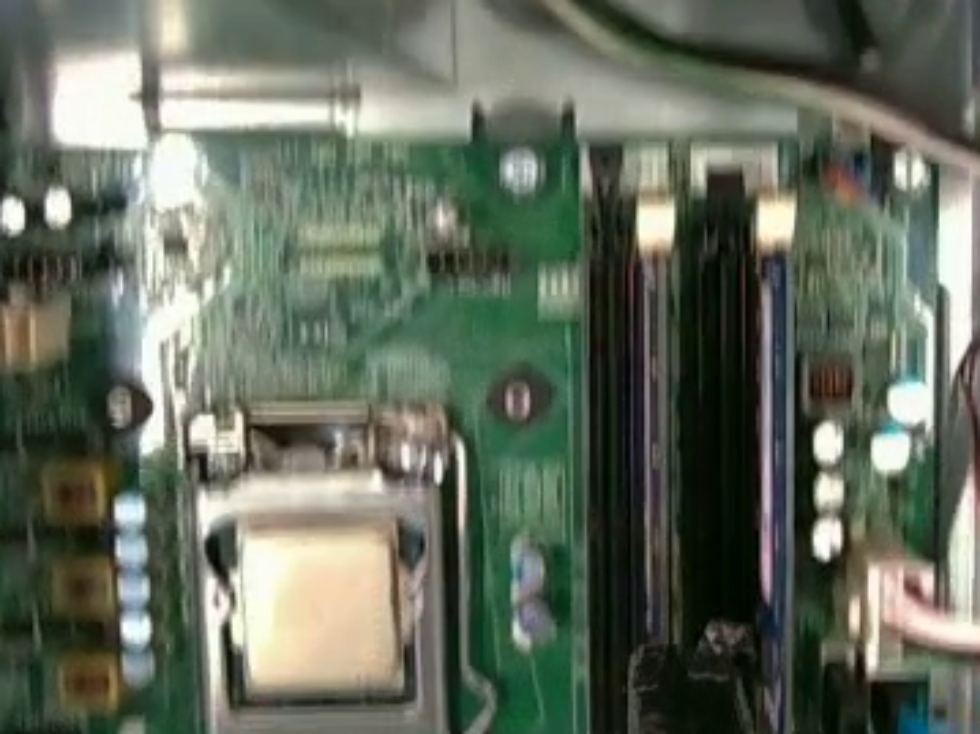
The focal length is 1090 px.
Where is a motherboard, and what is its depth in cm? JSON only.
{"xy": [219, 481], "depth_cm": 20.1}
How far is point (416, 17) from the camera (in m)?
0.165
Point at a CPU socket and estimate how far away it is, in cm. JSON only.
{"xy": [323, 577], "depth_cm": 20.1}
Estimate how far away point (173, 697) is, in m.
0.208
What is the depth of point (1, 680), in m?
0.207
